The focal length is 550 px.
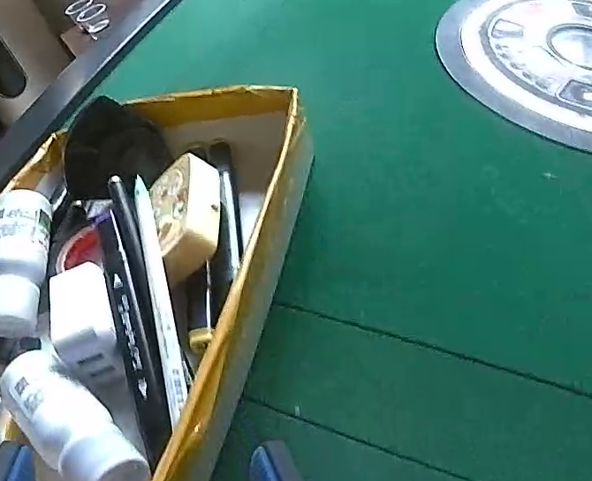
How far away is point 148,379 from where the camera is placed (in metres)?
0.200

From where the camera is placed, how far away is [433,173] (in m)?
0.290

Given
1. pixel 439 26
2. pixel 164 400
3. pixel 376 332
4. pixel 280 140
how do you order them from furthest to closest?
pixel 439 26
pixel 280 140
pixel 376 332
pixel 164 400

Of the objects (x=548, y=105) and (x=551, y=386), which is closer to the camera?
(x=551, y=386)

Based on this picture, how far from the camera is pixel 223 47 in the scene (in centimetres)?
44.2

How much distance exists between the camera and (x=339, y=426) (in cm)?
21.3

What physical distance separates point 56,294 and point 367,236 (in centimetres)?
15.2

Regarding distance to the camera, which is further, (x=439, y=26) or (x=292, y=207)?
(x=439, y=26)

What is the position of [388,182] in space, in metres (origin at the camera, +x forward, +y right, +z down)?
(0.293, 0.051, -0.032)

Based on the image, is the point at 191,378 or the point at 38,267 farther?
the point at 38,267

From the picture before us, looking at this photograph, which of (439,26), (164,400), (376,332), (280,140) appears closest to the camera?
(164,400)

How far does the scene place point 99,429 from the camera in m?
0.181

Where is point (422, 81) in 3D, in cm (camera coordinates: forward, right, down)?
(34.8, 8.8, -10.5)

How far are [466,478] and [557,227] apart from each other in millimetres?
126

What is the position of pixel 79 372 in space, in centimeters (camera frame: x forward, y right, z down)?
(21.4, -9.1, 5.6)

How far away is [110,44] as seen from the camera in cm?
50.7

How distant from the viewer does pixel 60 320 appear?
0.699 feet

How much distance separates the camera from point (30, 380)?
0.658ft

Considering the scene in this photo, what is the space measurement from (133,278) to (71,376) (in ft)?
0.165

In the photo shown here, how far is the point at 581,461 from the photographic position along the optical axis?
18.3 cm

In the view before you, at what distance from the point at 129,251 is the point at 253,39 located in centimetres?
27.6

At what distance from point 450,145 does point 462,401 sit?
0.151 metres

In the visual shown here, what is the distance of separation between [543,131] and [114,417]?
0.276m
